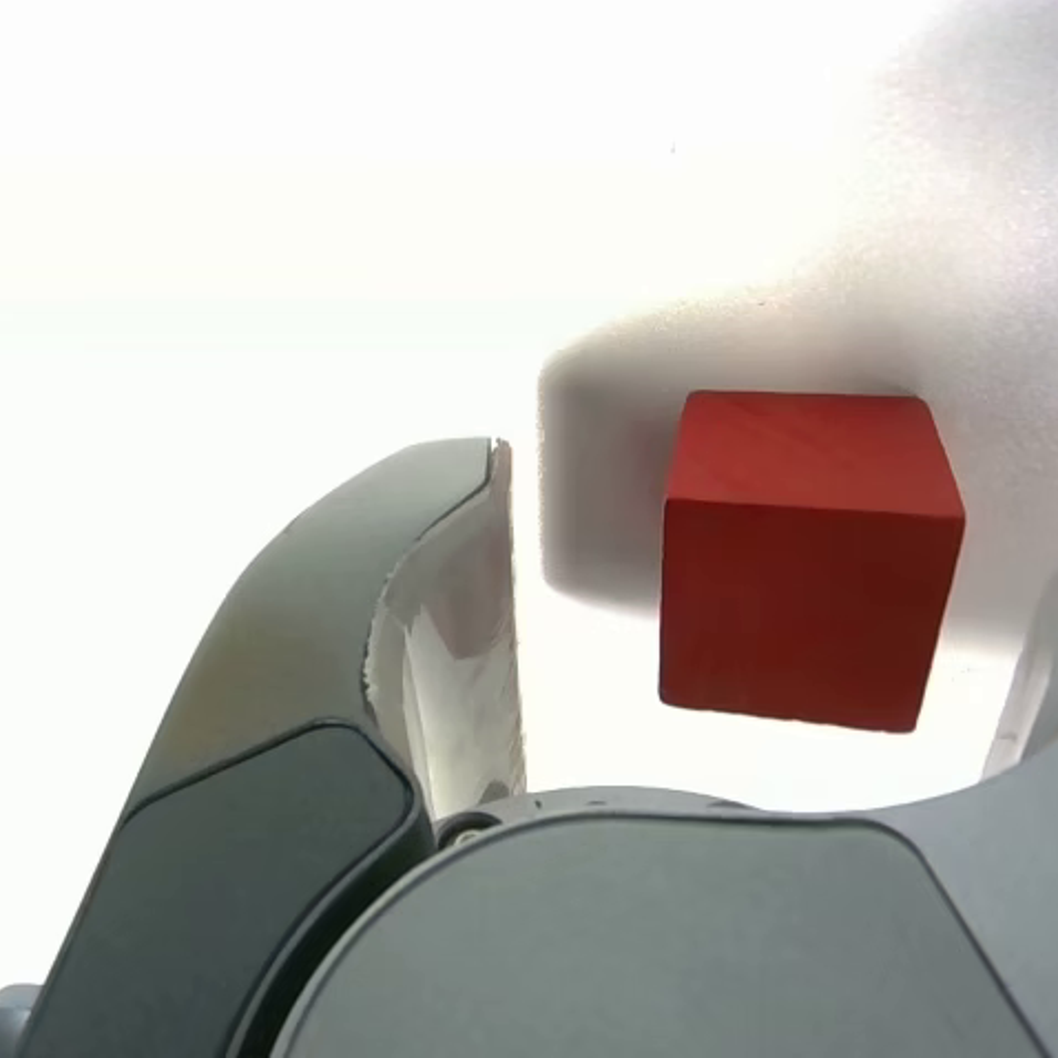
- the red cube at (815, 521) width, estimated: 1.5 inches.
